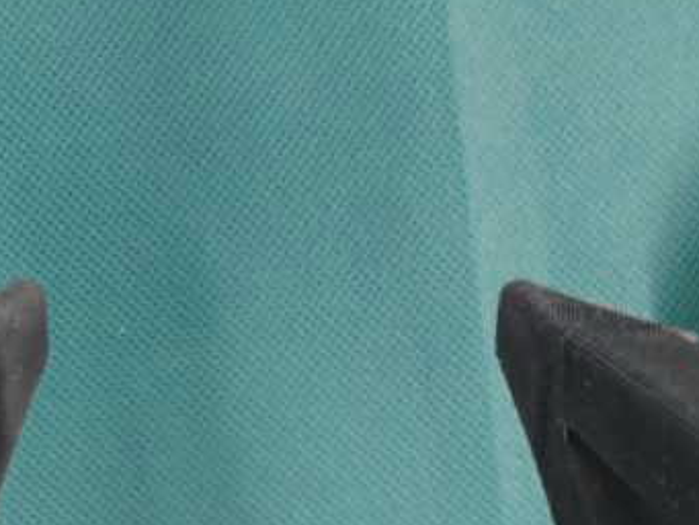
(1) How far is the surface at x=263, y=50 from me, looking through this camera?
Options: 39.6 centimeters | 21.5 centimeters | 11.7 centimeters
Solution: 21.5 centimeters
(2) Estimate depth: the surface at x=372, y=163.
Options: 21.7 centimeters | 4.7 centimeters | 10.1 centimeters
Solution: 21.7 centimeters
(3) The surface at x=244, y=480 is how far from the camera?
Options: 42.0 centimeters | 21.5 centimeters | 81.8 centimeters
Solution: 21.5 centimeters
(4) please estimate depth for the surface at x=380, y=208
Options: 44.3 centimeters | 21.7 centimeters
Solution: 21.7 centimeters
